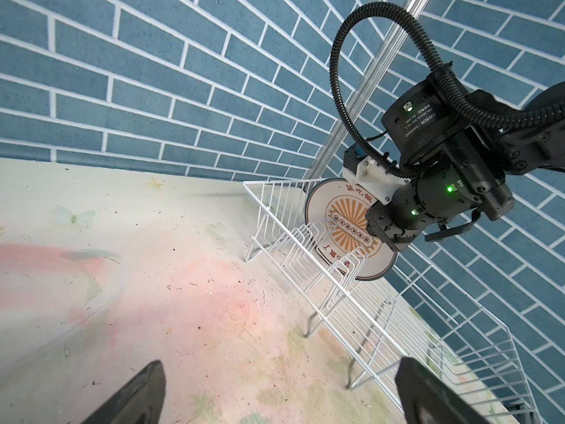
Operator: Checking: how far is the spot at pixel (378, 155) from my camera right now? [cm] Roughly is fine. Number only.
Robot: 31
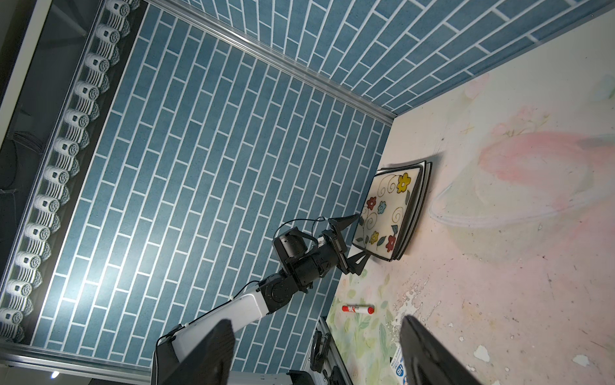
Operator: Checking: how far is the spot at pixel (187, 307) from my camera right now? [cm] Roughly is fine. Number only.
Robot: 72
